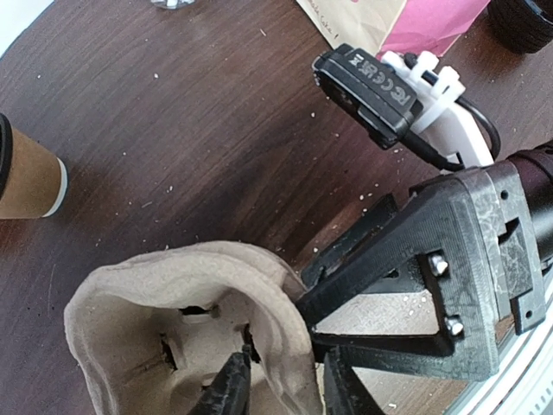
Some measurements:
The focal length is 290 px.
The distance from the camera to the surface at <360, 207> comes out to 0.222 metres.
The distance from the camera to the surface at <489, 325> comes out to 0.080 metres.
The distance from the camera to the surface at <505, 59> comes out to 0.241 metres.
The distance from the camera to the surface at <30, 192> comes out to 0.171 metres.
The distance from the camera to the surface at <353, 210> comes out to 0.222 metres.
